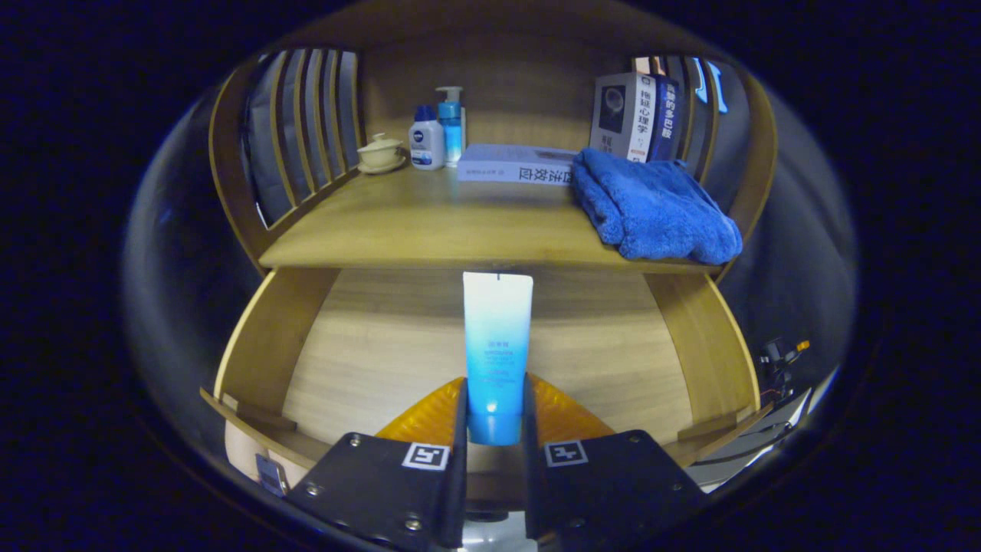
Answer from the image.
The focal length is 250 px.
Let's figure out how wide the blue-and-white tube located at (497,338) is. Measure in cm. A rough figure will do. Best guess: 3 centimeters.
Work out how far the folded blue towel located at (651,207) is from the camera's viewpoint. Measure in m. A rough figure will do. The depth is 0.17 meters.
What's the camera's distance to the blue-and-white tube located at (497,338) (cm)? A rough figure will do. About 12 centimeters.
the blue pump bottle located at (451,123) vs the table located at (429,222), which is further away The blue pump bottle sits farther back.
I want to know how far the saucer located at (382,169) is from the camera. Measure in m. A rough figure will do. I'd estimate 0.36 meters.
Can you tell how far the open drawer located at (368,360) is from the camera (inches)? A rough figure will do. Somewhere near 10 inches.
